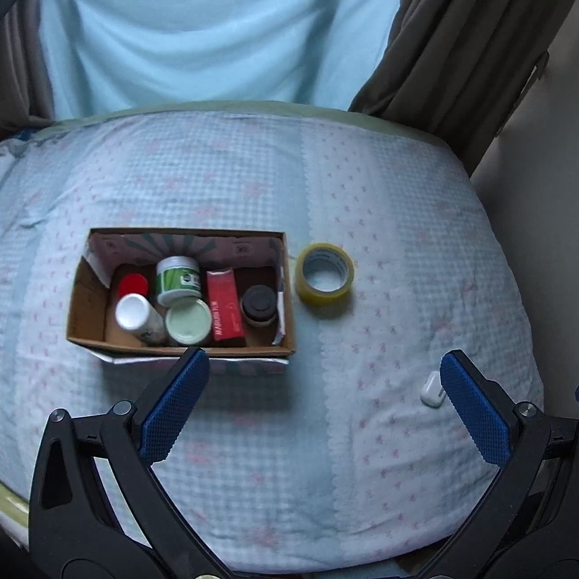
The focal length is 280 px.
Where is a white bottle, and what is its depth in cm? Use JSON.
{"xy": [136, 314], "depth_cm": 26.9}
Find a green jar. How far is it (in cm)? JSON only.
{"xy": [178, 278], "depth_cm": 34.3}
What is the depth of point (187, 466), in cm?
28.0
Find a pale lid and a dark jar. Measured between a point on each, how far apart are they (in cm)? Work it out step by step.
Pale lid: at (188, 321), depth ≈ 34.7 cm
Dark jar: at (259, 305), depth ≈ 37.3 cm
Offset across the image ≈ 10.3 cm
Depth offset = 37.3 - 34.7 = 2.6 cm
Total distance = √(offset across the image² + depth offset²) = √(10.3² + 2.6²) = 10.6 cm
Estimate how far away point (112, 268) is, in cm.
35.9
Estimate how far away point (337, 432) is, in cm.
35.9
